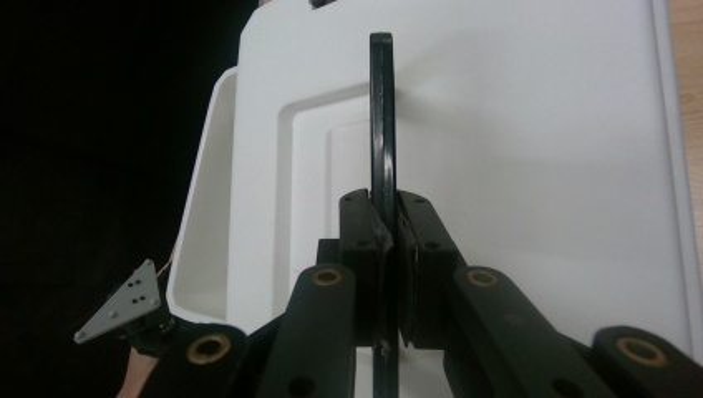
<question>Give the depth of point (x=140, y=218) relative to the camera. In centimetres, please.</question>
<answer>118.7 centimetres</answer>
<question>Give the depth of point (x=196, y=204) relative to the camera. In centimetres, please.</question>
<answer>34.4 centimetres</answer>
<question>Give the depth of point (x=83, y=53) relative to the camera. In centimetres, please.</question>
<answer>100.3 centimetres</answer>
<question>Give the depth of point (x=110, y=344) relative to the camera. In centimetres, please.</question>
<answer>115.3 centimetres</answer>
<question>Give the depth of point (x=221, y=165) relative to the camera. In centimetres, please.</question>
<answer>36.4 centimetres</answer>
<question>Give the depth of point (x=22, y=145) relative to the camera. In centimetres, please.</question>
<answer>94.7 centimetres</answer>
